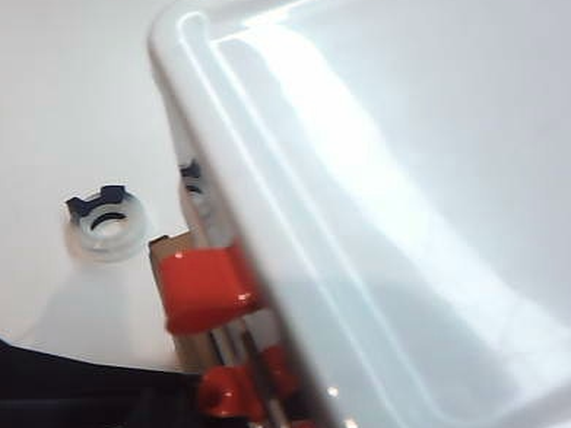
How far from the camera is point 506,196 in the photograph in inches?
4.67

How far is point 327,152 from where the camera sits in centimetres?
12.5

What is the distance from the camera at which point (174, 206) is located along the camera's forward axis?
1.466 feet

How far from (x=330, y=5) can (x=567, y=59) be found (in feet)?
0.170

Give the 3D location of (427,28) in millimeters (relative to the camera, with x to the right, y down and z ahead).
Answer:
(31, -41, 148)

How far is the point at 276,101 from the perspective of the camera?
0.438 feet

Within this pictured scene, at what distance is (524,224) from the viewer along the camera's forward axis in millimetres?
115

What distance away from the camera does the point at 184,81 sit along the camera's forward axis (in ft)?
0.447

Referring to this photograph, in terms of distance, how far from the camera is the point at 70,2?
0.628 meters

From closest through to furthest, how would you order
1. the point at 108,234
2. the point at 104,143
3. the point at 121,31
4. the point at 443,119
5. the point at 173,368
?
1. the point at 443,119
2. the point at 173,368
3. the point at 108,234
4. the point at 104,143
5. the point at 121,31

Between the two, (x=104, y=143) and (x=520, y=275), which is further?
(x=104, y=143)

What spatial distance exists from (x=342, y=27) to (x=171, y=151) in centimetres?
34.7

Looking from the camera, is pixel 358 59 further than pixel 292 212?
Yes

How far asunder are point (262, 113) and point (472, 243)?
4.7cm

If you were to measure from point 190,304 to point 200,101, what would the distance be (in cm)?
4.1

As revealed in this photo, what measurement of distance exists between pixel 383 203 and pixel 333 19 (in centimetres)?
5.4

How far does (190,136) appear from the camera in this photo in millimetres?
130

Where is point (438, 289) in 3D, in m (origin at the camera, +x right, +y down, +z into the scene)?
(0.024, 0.012, 0.107)

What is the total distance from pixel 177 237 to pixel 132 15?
363 mm

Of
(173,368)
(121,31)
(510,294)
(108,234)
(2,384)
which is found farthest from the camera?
(121,31)

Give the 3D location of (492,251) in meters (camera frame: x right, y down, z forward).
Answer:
(0.033, 0.006, 0.111)

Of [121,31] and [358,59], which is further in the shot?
[121,31]

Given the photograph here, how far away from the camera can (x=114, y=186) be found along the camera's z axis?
0.441 meters
